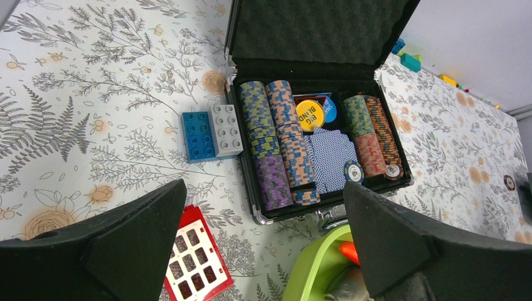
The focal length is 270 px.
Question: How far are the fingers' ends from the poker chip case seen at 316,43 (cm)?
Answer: 33.1cm

